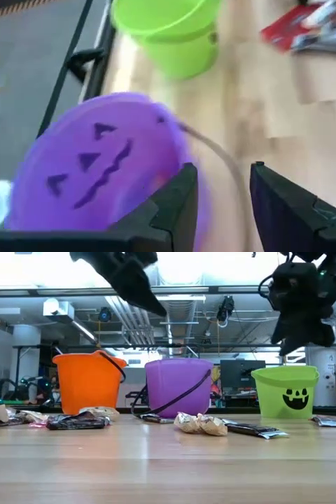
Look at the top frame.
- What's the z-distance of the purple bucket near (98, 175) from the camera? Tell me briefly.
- Maybe 35 cm.
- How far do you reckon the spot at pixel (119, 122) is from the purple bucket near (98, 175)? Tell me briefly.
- Roughly 8 cm.
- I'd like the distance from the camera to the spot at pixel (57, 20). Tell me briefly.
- Somewhere near 244 cm.
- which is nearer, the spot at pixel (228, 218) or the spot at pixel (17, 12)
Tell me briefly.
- The spot at pixel (228, 218) is the nearer one.
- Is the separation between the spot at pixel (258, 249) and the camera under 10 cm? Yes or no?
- no
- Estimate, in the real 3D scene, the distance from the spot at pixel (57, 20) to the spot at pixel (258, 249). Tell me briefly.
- ~262 cm
